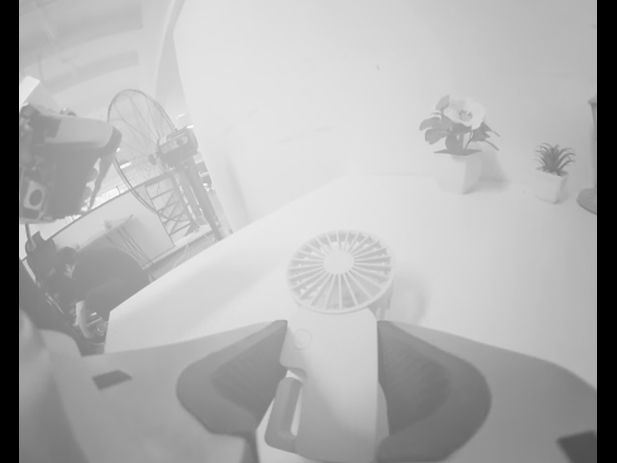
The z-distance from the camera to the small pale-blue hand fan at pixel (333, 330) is 3.6 in.
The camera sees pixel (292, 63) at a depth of 17.8 in.
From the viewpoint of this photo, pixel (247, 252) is 11.2 in away.
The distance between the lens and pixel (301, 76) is 18.0 in.
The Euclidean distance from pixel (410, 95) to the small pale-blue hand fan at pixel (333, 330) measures 16.9 in.
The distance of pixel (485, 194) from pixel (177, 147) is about 46.3 in.
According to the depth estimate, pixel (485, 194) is 8.9 in from the camera.
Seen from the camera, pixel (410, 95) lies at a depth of 11.7 in.
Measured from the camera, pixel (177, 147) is 32.8 in away.
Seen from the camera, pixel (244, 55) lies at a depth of 22.1 in.
